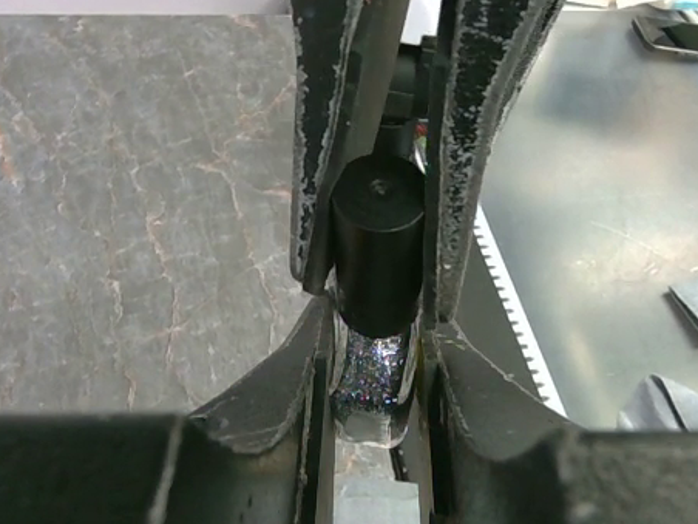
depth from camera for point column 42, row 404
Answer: 41.2 cm
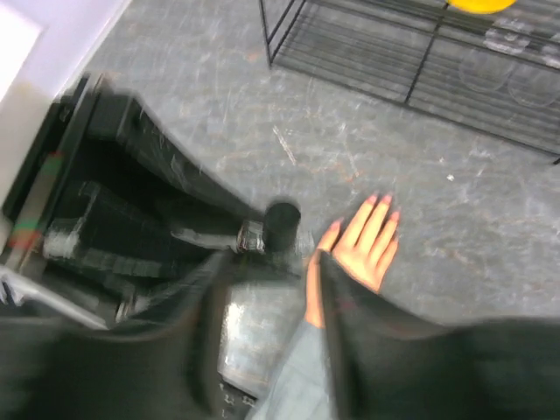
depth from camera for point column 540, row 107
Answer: 47.1 cm
